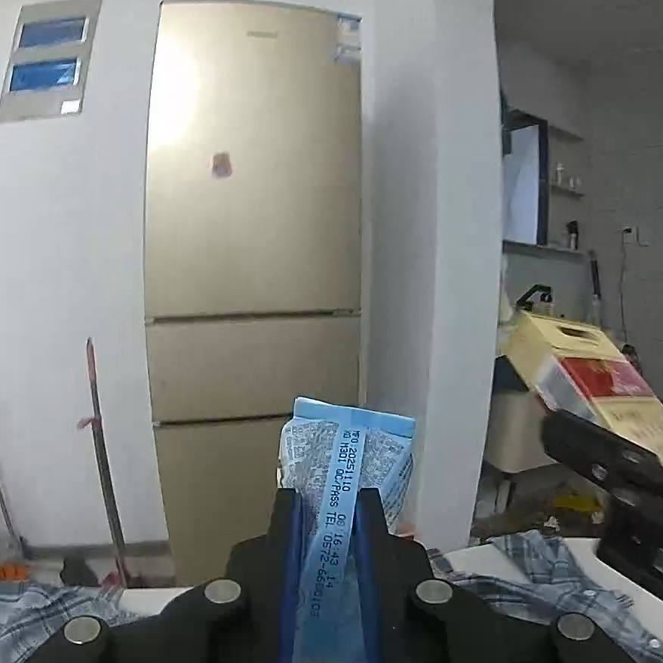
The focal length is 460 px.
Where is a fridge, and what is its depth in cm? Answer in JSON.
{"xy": [253, 139], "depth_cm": 95.6}
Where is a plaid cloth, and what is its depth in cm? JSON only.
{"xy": [14, 616], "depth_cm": 31.6}
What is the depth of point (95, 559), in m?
1.548
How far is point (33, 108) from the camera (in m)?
1.136
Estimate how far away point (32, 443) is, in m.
1.402
